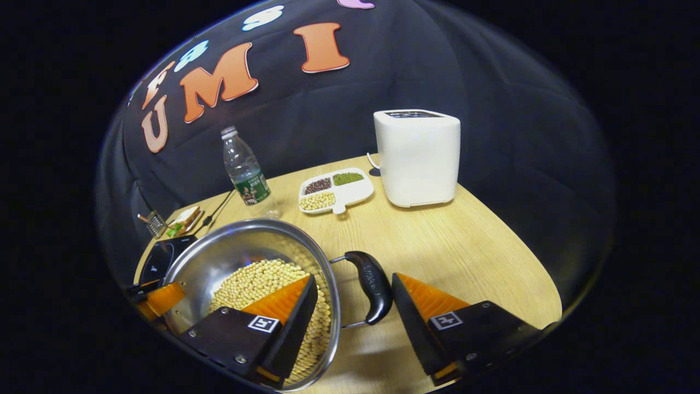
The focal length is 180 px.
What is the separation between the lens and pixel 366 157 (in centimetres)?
54.3

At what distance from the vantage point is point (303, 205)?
12.77 inches

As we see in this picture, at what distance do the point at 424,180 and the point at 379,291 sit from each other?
0.622 ft

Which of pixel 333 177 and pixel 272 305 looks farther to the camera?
pixel 333 177

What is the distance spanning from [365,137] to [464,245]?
21.08 inches

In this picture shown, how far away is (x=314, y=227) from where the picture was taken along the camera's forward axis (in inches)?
11.53

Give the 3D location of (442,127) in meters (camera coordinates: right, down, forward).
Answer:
(0.121, -0.111, 0.189)

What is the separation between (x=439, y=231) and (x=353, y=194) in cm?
17.4

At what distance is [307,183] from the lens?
0.427m

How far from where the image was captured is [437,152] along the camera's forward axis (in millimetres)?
212

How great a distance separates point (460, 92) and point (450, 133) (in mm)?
528

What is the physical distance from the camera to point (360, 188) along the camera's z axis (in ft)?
1.123

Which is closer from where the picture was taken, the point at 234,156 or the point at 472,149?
the point at 234,156

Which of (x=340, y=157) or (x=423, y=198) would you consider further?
(x=340, y=157)

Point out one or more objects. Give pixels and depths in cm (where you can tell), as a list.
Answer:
- cooktop (159, 260)
- pot (229, 257): 20.7 cm

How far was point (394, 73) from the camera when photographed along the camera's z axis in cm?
44.6

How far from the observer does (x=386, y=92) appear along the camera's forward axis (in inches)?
19.77

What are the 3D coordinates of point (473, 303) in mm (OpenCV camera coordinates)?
(133, 125, 121)
